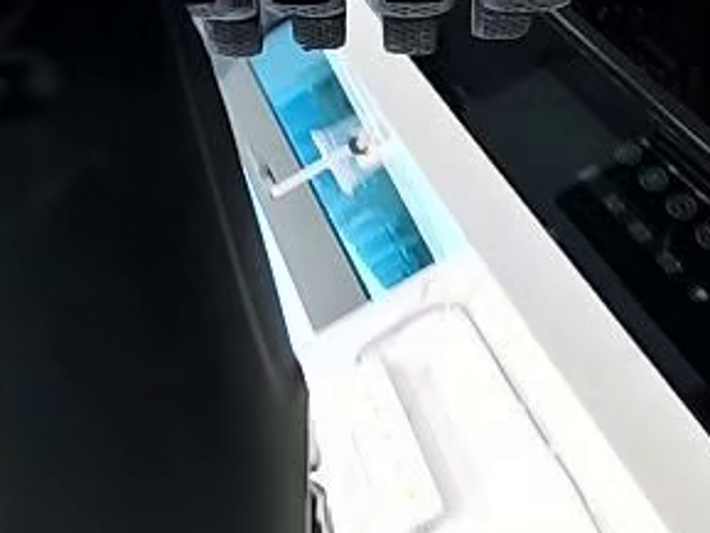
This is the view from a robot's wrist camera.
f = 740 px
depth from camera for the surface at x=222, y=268 Looks like 6.2 centimeters.
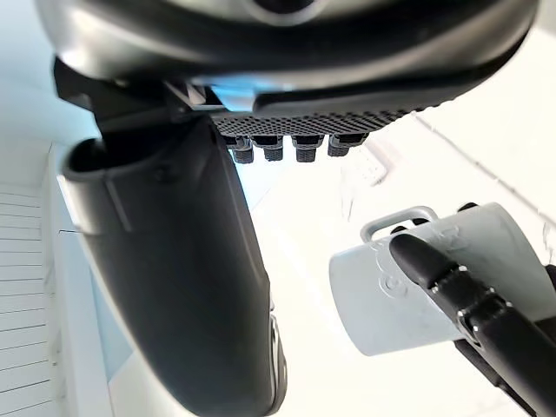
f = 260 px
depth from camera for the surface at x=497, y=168 Looks like 53.8 centimeters.
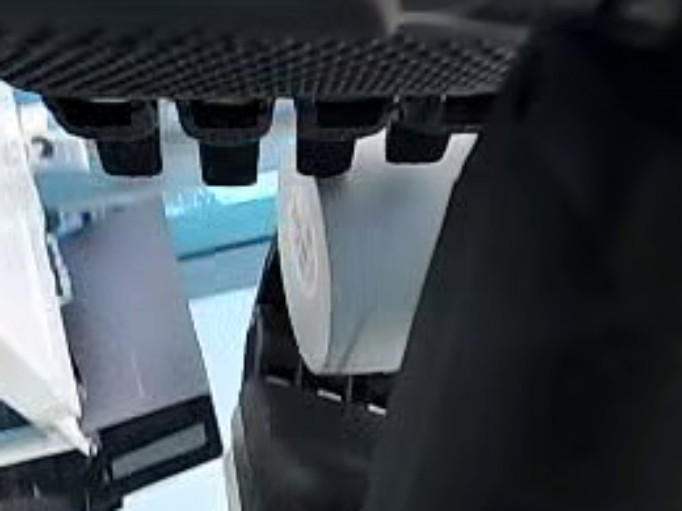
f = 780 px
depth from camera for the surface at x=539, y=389 Looks like 5.5 centimeters.
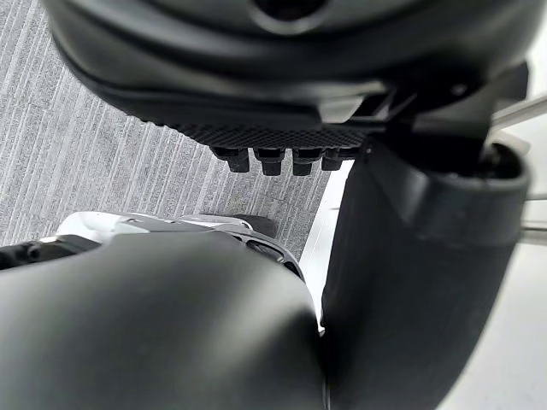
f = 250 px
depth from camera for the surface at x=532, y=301 Looks like 14.3 centimeters.
